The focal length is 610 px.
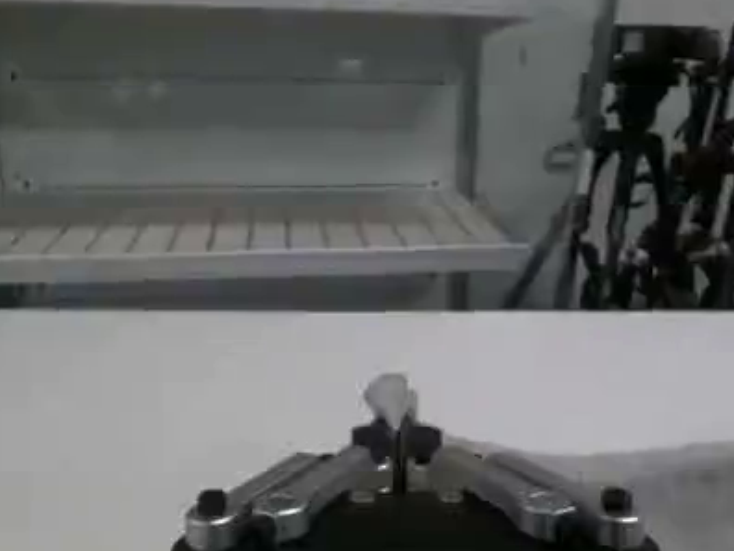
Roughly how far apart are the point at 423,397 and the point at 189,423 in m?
0.158

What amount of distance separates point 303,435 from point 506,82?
80.3 centimetres

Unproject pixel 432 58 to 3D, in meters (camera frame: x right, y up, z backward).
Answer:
(0.127, 0.420, -1.194)

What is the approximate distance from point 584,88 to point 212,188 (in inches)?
27.99

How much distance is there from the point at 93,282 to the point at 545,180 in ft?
2.204

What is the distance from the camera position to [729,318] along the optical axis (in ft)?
1.873

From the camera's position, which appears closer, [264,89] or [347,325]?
[347,325]

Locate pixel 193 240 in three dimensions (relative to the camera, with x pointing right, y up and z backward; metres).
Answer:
(-0.268, 0.054, -0.943)

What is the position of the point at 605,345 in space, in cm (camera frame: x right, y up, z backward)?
(19.9, -5.9, -51.2)

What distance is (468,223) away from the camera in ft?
3.506

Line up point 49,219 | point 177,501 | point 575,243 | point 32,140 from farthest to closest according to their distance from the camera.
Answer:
1. point 32,140
2. point 49,219
3. point 575,243
4. point 177,501

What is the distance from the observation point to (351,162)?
4.057ft

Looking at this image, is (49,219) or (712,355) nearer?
(712,355)

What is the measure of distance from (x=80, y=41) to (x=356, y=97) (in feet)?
1.668

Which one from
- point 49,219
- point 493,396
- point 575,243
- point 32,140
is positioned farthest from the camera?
point 32,140

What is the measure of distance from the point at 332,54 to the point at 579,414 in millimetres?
928

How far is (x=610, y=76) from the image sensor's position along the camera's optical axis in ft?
3.559

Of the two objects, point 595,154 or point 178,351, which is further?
point 595,154

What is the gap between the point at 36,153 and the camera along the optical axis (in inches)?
44.69

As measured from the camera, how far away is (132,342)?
0.485m

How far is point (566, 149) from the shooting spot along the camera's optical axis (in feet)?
2.724

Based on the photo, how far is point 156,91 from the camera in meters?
1.134

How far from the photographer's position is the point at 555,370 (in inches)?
18.58
